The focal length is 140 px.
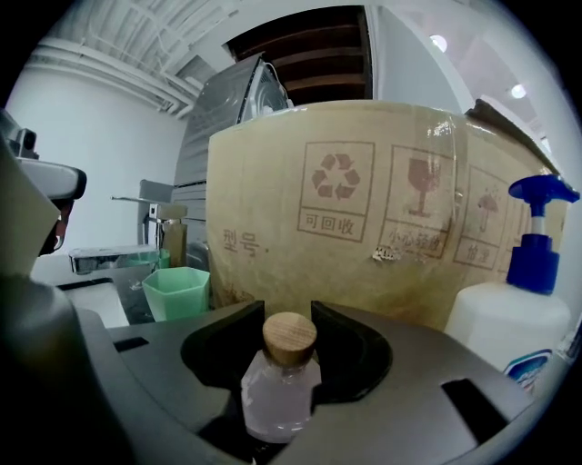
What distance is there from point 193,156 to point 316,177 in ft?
2.555

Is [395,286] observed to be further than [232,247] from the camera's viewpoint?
No

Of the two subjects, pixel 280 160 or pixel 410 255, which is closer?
pixel 410 255

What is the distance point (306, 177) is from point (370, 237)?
0.060m

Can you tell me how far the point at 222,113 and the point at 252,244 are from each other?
740 millimetres

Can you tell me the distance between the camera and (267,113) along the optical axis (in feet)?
0.338

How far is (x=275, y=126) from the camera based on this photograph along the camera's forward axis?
0.100m

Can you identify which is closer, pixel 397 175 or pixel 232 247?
pixel 397 175

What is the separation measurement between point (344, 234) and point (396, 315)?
75 mm

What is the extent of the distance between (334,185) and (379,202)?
1.22 inches

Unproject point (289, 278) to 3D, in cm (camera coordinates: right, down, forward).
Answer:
(-0.1, 4.1, 11.6)

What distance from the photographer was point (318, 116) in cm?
8.2

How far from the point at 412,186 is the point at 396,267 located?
51 mm

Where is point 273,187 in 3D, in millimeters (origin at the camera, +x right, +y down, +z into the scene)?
(-14, -36, 109)

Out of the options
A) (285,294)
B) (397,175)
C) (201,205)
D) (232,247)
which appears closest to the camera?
(397,175)

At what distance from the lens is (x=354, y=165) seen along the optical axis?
0.078 m

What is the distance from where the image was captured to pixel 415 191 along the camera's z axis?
6.3 cm

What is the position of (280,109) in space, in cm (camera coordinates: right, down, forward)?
(-6.4, -77.8, 70.2)

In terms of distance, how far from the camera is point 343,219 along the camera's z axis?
0.087 meters

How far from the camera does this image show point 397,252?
73mm

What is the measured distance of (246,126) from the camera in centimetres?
11.4

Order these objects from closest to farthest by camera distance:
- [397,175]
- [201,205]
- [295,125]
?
[397,175] → [295,125] → [201,205]

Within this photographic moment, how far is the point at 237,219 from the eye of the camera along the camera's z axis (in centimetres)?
13.5
